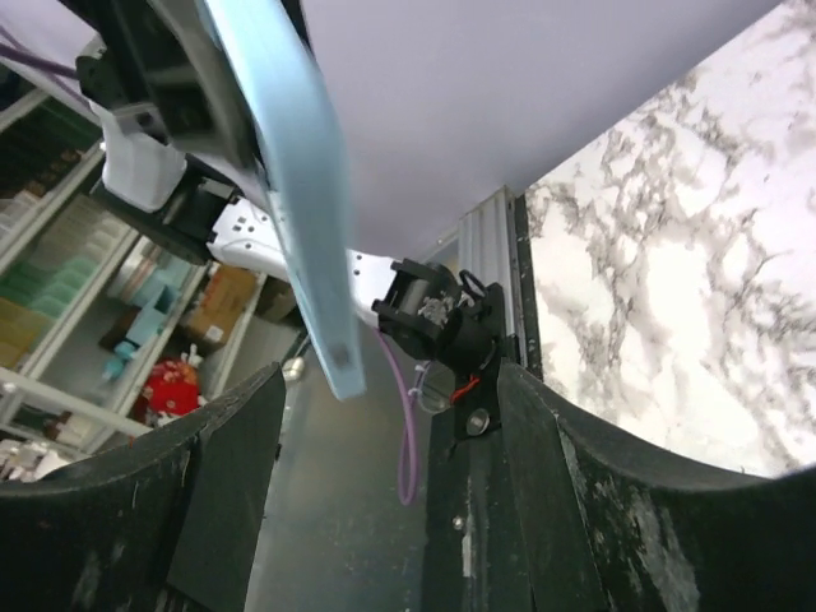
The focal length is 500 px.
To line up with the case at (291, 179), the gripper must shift left.
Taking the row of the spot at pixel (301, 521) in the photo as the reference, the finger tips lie above it.
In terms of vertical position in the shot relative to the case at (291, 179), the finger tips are further down.
